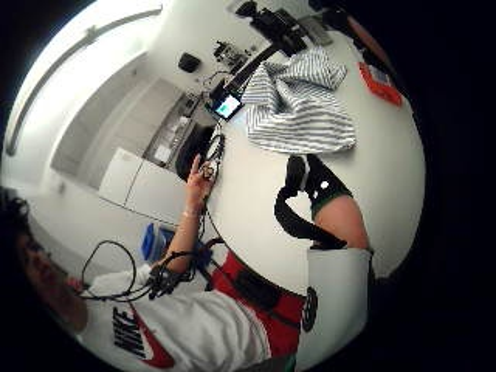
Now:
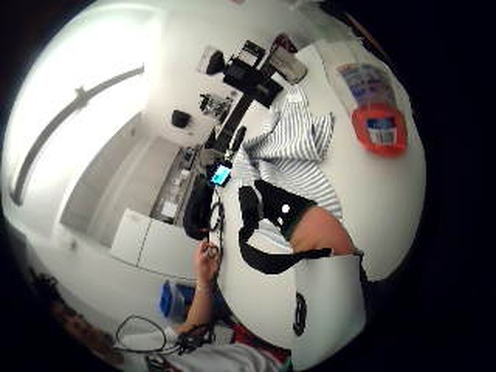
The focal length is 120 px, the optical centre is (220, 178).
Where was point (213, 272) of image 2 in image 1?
[203, 195]
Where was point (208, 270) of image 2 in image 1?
[199, 193]
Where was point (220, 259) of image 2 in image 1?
[214, 183]
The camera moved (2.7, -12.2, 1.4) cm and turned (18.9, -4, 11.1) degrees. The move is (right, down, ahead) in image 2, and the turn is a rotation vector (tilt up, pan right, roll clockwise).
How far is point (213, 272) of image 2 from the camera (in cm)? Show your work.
Match in image 1: (203, 195)
Lens distortion: too large to triangulate
Depth ~ 30.7 cm
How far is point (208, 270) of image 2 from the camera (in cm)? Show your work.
Match in image 1: (199, 193)
Lens distortion: too large to triangulate
Depth ~ 30.9 cm
